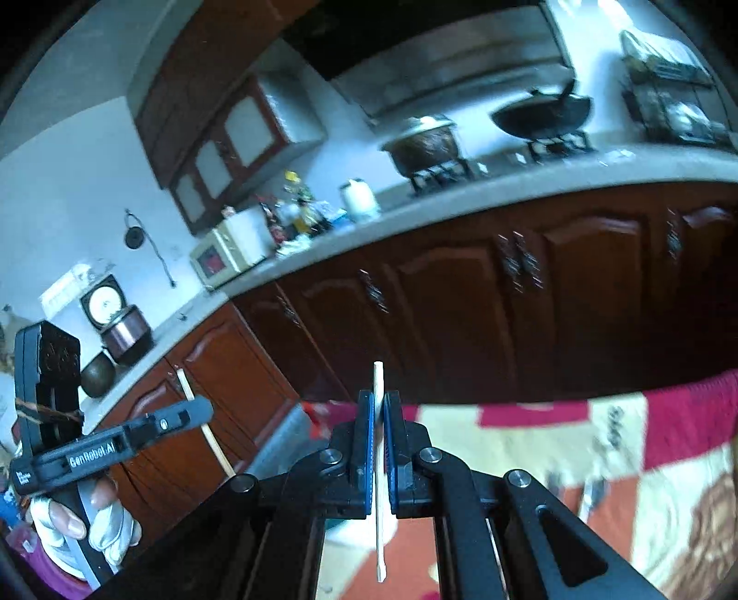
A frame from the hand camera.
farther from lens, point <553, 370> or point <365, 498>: Point <553, 370>.
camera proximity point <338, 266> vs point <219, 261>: Point <338, 266>.
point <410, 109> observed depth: 89 centimetres.
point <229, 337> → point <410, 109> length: 128 centimetres.
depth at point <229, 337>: 121 centimetres.
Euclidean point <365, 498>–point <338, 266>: 81 centimetres.
